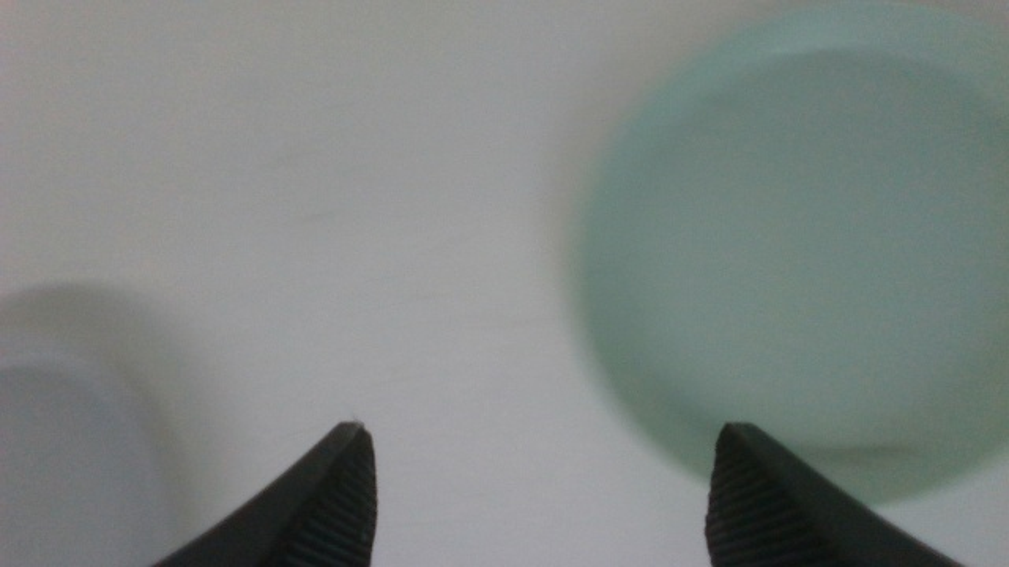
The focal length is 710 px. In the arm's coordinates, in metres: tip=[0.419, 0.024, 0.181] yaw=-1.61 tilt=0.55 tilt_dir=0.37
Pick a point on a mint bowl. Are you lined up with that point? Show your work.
Mint bowl: at (789, 268)
Spot straight below the gripper: (623, 423)
Gap right in the picture ~ 0.065 m
Gap up in the picture ~ 0.061 m
Picture right, in the arm's axes = (cos(yaw), sin(yaw)) = (cos(-1.61), sin(-1.61)) = (-0.039, -0.999)
Picture up, in the arm's axes = (-sin(yaw), cos(yaw)) = (0.999, -0.039)
Move = gap right * picture right + gap up * picture up = 0.065 * (-0.039, -0.999) + 0.061 * (0.999, -0.039) = (0.058, -0.067) m
New position = tip + move = (0.419, 0.024) + (0.058, -0.067) = (0.477, -0.043) m
Length of the move = sqrt(0.058**2 + (-0.067)**2) = 0.089 m
Lined up (within 0.02 m)? 0.089 >= 0.02, so no
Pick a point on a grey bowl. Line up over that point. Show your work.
Grey bowl: at (63, 426)
Spot straight below the gripper: (623, 423)
Gap right in the picture ~ -0.253 m
Gap up in the picture ~ -0.005 m
Picture right, in the arm's axes = (cos(yaw), sin(yaw)) = (cos(-1.61), sin(-1.61)) = (-0.039, -0.999)
Picture up, in the arm's axes = (-sin(yaw), cos(yaw)) = (0.999, -0.039)
Move = gap right * picture right + gap up * picture up = -0.253 * (-0.039, -0.999) + (-0.005) * (0.999, -0.039) = (0.005, 0.253) m
New position = tip + move = (0.419, 0.024) + (0.005, 0.253) = (0.424, 0.277) m
Length of the move = sqrt(0.005**2 + 0.253**2) = 0.253 m
Lined up already (within 0.02 m)? 0.253 >= 0.02, so no
